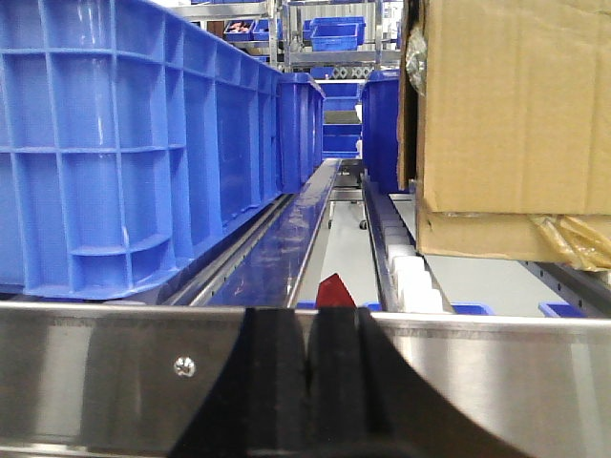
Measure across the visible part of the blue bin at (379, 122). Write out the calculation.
Actual span: about 16.4 cm
Endpoints: (379, 71), (381, 191)
Span in the image = sqrt((381 - 379)^2 + (191 - 71)^2) = 120 px
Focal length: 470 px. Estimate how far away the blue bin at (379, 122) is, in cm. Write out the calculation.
Distance from the camera = focal length * actual span / span in the image = 470 * 16.4 / 120 = 64.2 cm
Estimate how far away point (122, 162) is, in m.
0.252
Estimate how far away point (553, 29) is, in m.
0.303
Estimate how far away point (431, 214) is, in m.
0.346
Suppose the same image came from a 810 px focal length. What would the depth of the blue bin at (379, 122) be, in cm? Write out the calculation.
Distance from the camera = focal length * actual span / span in the image = 810 * 16.4 / 120 = 110.7 cm
